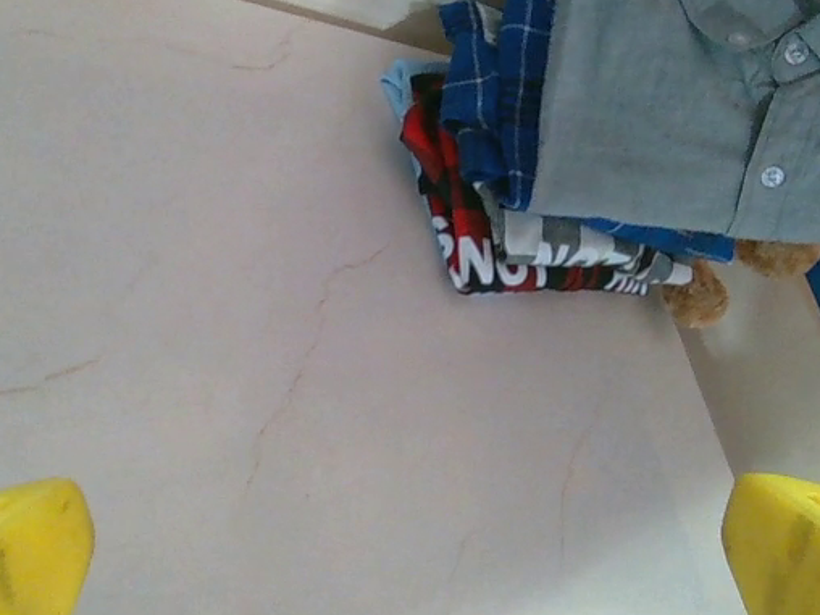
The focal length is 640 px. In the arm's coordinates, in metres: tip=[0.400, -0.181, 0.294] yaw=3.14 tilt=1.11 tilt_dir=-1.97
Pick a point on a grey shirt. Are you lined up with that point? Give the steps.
Grey shirt: pixel (685, 81)
Spot straight below the gripper: (34, 597)
Error right in the picture ≈ 0.251 m
Error up in the picture ≈ 0.280 m
Picture right, in the arm's axes = (cos(yaw), sin(yaw)) = (cos(3.14), sin(3.14)) = (-1.000, 0.002)
Picture up, in the arm's axes = (-sin(yaw), cos(yaw)) = (-0.002, -1.000)
Move = error right × picture right + error up × picture up = 0.251 × (-1.000, 0.002) + 0.280 × (-0.002, -1.000) = (-0.252, -0.279) m
Target = tip + move = (0.400, -0.181) + (-0.252, -0.279) = (0.148, -0.460) m
Length of the move = √((-0.252)² + (-0.279)²) = 0.376 m
Lined up (within 0.02 m)? 0.376 ≥ 0.02, so no
